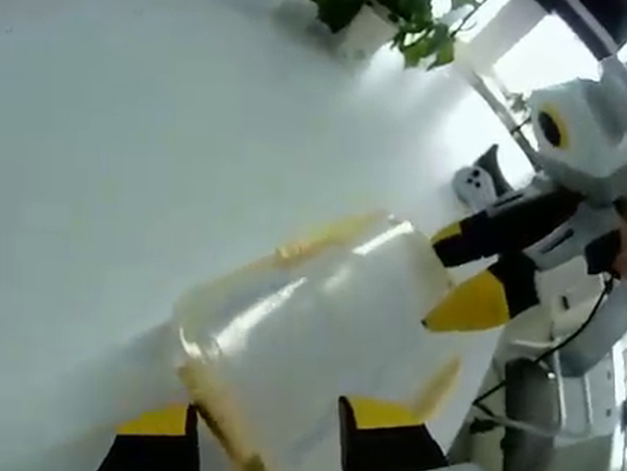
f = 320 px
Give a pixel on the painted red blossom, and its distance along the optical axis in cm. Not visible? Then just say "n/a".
n/a
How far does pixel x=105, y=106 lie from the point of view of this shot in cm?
21 cm
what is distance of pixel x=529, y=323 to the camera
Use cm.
223 cm
